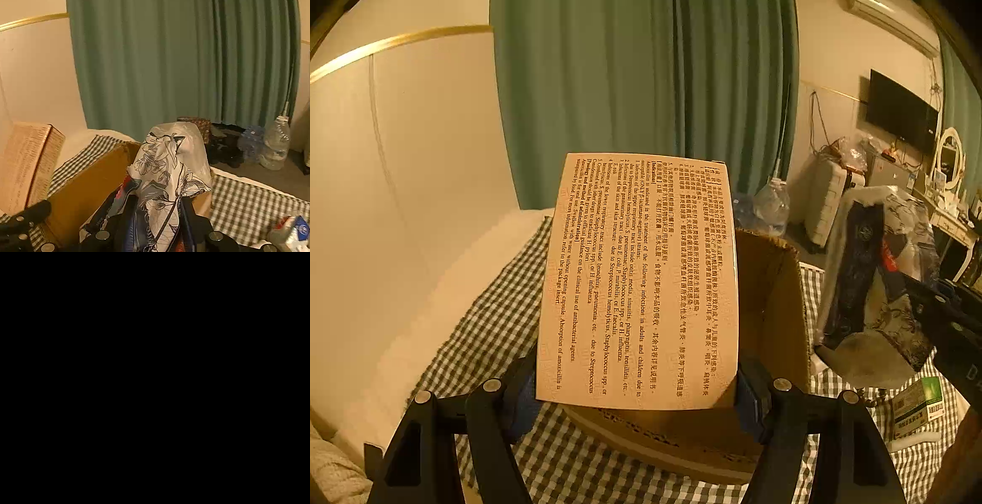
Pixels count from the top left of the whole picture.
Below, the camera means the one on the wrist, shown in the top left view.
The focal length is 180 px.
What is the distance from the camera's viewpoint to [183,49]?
55.42 inches

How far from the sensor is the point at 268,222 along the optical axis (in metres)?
0.308

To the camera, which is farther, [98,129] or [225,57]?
[225,57]

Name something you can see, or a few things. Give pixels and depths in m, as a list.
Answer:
- cardboard box (88, 192): 0.321 m
- floral plastic pouch (171, 185): 0.102 m
- checked tablecloth (247, 209): 0.351 m
- small blue-and-white packet (293, 233): 0.216 m

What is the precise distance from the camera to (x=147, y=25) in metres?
1.015

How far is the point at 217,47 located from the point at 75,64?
4.961 feet

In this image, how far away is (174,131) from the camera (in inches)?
5.15

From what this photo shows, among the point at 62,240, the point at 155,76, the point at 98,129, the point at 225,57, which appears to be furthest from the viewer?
the point at 225,57

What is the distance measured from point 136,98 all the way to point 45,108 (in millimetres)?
564

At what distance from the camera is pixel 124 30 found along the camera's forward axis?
901 millimetres

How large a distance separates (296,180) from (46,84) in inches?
70.41

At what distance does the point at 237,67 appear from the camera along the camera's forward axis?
1.775 m

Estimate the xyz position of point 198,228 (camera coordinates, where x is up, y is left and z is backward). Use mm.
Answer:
(-49, -21, -77)

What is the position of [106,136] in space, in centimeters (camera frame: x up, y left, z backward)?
(-3.6, 18.4, -68.5)

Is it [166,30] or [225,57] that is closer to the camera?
[166,30]

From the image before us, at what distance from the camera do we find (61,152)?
62.9cm

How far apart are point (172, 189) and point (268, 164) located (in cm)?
155.3

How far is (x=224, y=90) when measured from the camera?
191.1 cm
